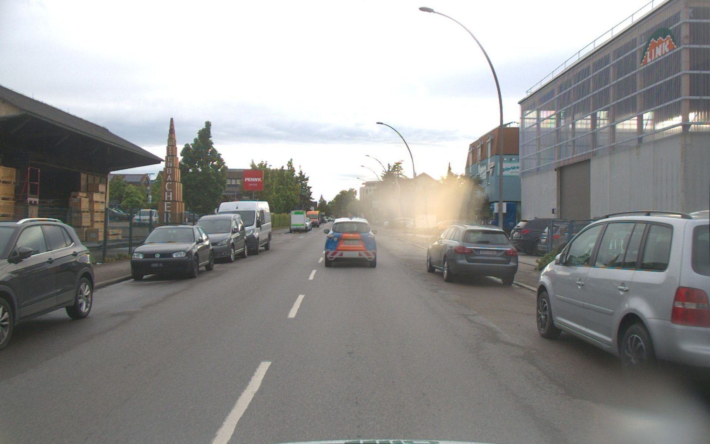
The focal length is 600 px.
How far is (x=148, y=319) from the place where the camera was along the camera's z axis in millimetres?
9526

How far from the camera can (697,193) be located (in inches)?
1158

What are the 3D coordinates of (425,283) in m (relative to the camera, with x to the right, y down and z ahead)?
(1.56, 1.51, 14.42)

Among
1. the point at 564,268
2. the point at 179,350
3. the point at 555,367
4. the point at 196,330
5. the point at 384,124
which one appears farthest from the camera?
the point at 384,124

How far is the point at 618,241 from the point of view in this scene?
6.43 metres

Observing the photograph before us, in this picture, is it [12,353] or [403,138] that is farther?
[403,138]

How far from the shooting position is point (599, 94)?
128ft

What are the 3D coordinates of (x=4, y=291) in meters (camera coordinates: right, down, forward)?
(-4.44, 0.87, 7.44)

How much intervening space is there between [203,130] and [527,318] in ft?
138

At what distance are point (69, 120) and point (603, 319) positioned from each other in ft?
101

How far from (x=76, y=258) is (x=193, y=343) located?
323cm

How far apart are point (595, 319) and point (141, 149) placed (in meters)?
37.0

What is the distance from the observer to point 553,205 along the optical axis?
4752cm

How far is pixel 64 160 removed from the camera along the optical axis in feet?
113

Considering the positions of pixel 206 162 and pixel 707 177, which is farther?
pixel 206 162

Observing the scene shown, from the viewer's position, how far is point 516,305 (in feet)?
36.9

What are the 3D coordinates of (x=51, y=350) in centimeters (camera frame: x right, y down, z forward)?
(-379, 155, 731)

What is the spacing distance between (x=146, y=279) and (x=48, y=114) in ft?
53.0

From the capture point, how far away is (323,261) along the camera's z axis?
22.1 meters

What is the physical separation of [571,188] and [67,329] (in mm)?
41349

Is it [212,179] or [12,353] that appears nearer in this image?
[12,353]

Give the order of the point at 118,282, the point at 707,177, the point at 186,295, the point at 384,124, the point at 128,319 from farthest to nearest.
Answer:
1. the point at 384,124
2. the point at 707,177
3. the point at 118,282
4. the point at 186,295
5. the point at 128,319

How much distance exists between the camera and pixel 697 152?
96.7ft
